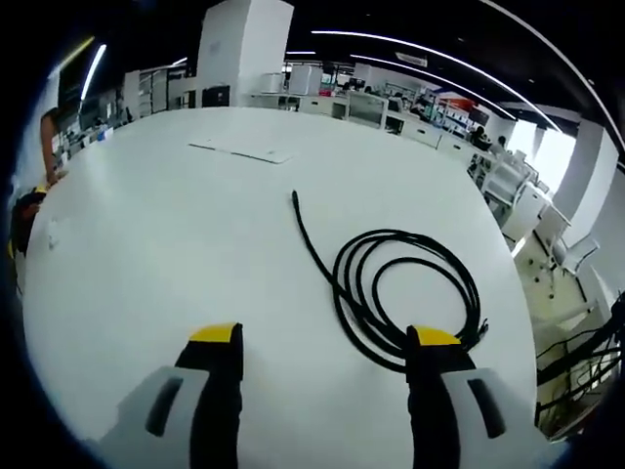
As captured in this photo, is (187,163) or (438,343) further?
(187,163)

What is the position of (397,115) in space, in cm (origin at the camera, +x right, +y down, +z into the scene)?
(82.9, -136.7, 190.0)

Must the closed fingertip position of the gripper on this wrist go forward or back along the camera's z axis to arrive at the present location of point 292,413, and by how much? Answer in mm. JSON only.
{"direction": "back", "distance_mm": 37}

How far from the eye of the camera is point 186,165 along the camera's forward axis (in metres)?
0.311

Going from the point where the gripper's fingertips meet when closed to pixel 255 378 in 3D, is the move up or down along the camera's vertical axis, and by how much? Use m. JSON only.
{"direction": "down", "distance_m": 0.034}

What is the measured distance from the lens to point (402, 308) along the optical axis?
16.2 centimetres

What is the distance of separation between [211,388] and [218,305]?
3.77 inches

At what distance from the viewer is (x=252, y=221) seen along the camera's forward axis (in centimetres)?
21.8

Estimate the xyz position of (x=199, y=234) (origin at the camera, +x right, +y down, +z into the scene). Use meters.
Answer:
(-0.130, -0.004, 0.190)

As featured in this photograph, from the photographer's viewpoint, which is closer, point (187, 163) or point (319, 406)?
point (319, 406)

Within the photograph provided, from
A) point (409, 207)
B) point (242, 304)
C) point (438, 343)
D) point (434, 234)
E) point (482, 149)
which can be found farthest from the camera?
point (482, 149)

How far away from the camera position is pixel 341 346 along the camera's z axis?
0.432 feet

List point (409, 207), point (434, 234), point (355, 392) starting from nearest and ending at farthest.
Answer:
point (355, 392), point (434, 234), point (409, 207)

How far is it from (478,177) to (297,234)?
2.702 m

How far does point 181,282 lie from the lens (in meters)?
0.145

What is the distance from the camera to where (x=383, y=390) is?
10.8 centimetres

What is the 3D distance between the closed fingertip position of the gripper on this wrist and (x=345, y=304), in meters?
0.032

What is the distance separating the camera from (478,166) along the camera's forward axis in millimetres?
1810

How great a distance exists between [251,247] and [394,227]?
168mm

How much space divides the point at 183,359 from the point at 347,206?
241 millimetres

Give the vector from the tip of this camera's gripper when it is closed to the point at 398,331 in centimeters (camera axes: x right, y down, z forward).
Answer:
(4.5, 1.4, 0.8)

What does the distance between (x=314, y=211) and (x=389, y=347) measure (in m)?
0.171

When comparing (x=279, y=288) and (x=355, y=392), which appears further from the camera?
(x=279, y=288)

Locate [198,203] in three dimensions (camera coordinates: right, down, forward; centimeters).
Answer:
(-16.1, -4.5, 22.9)

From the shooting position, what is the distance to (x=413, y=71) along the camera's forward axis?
3.606 meters

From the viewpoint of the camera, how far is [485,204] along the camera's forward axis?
1.254 ft

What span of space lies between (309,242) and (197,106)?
150.83 inches
